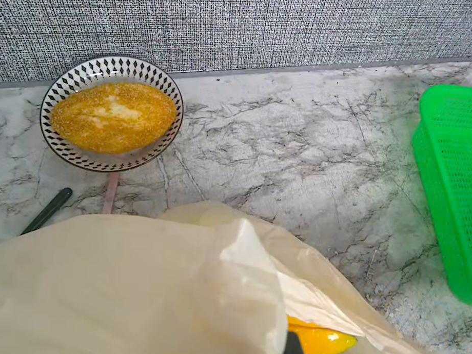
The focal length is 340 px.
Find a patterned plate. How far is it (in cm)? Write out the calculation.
Location: (116, 69)
Opposite edges: (111, 56), (111, 171)
Size in pixels = 171 - 56 = 115 px
Actual size ≈ 19.0 cm
Distance = focal length * actual size / size in pixels = 340 * 19.0 / 115 = 56.2 cm
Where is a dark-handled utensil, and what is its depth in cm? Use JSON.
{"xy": [64, 193], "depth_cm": 48.4}
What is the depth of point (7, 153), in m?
0.50
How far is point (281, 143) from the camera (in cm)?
61.0
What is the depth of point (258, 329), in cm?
8.6
